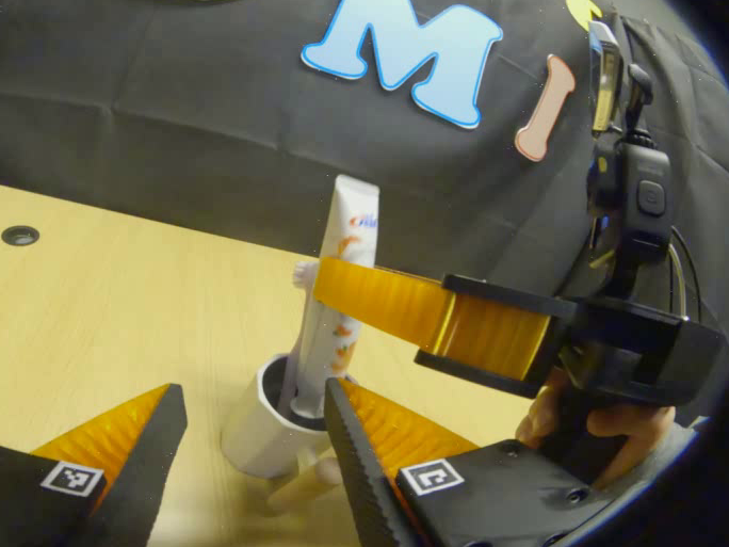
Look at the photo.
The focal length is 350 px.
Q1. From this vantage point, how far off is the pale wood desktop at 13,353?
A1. That's 17.0cm.

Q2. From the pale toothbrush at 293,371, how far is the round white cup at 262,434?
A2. approx 5.6cm

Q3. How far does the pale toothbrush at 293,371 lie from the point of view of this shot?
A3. Estimated at 21.6cm.

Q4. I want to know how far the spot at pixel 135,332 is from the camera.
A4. Depth: 28.6cm.

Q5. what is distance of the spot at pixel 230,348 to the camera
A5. Around 34.6cm.

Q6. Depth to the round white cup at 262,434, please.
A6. Looks like 20.3cm.

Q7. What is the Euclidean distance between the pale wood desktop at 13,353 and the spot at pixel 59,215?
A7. Looks like 32.0cm.

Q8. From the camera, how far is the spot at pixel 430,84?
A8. Estimated at 58.7cm.

